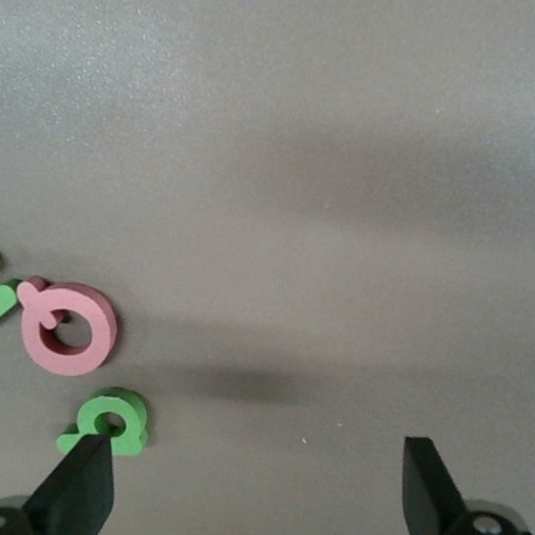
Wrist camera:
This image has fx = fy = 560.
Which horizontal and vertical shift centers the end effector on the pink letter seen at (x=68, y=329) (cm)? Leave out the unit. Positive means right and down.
-7.1, -3.4
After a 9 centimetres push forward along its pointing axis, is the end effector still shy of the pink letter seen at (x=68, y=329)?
no
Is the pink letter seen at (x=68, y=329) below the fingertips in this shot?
no
